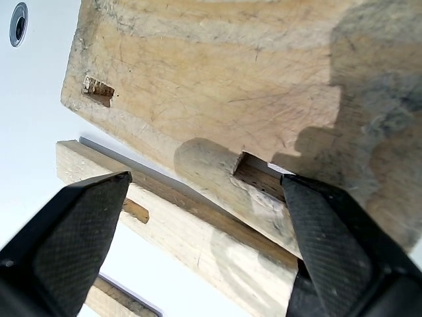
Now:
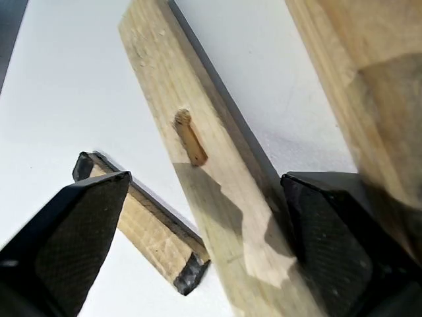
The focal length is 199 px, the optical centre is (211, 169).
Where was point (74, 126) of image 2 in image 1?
hidden
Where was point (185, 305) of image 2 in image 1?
out of view
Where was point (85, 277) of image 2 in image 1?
on the gripper
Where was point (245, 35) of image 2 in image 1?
[114, 148]
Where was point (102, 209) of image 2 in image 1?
on the gripper
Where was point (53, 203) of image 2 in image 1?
on the gripper
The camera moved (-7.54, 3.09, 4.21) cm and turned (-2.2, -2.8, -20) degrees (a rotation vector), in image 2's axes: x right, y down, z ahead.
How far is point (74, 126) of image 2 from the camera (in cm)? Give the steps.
Match in image 1: hidden, so can't triangulate
Depth: about 18.0 cm
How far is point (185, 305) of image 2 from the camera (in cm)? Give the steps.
Match in image 1: out of view, so can't triangulate
Depth: about 11.6 cm
